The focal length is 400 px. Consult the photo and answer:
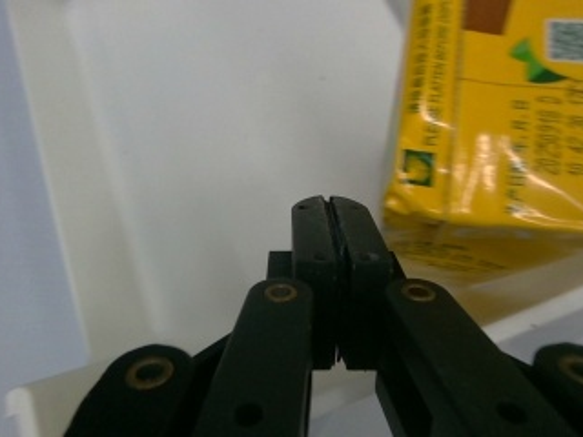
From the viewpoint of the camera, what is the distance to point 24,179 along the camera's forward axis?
222 mm

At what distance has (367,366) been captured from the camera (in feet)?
0.259

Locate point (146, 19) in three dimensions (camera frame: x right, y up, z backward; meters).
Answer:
(-0.083, 0.115, -0.229)

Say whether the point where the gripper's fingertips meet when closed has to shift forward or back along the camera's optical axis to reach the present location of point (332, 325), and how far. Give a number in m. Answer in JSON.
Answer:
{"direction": "back", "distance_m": 0.033}

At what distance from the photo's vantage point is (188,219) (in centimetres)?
19.6

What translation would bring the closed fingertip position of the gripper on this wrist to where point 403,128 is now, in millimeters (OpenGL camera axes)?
(10, 26, 35)

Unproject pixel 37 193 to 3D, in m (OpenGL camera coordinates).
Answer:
(-0.139, 0.013, -0.219)

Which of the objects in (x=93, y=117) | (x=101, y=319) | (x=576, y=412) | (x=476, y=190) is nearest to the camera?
(x=576, y=412)

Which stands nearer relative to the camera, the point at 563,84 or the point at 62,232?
the point at 563,84

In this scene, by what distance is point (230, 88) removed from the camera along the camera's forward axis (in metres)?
0.209

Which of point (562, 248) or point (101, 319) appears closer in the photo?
point (562, 248)

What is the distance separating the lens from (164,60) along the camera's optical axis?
22.1cm

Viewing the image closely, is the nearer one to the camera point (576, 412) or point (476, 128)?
point (576, 412)

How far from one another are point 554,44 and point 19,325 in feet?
0.802

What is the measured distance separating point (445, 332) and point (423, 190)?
0.026m

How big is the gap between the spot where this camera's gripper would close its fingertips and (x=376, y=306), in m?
0.036

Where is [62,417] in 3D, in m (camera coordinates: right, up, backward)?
(-0.062, -0.054, -0.108)

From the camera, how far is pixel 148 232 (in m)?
0.199

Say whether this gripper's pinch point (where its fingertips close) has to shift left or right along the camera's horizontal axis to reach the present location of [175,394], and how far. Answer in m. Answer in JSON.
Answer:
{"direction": "left", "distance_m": 0.028}

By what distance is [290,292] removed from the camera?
0.074 metres

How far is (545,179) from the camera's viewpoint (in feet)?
0.226

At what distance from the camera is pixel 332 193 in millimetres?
185

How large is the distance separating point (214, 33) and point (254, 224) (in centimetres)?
11.2

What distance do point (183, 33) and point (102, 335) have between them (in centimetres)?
16.4

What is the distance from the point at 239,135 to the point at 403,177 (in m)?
0.139

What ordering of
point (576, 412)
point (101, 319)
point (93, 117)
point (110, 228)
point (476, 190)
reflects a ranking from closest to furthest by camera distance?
point (576, 412) < point (476, 190) < point (101, 319) < point (110, 228) < point (93, 117)

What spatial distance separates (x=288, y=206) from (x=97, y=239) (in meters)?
0.091
